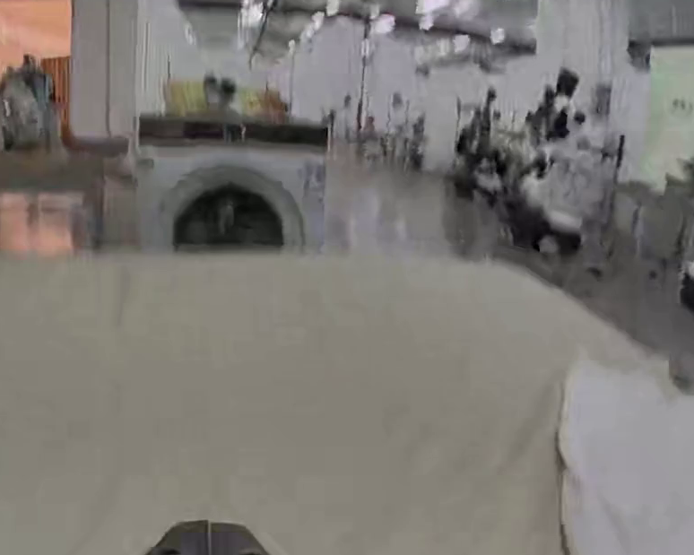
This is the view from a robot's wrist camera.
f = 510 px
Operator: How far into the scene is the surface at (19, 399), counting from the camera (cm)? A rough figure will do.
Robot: About 43 centimeters.
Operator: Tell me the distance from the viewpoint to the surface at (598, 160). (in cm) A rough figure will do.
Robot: 417 centimeters.
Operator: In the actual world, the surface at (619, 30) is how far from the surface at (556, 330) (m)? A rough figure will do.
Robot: roughly 6.96 meters
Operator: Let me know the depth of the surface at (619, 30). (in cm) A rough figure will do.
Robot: Looks like 587 centimeters.
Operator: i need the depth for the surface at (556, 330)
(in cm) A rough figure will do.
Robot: Looks like 82 centimeters.
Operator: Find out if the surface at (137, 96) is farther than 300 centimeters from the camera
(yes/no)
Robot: Yes.
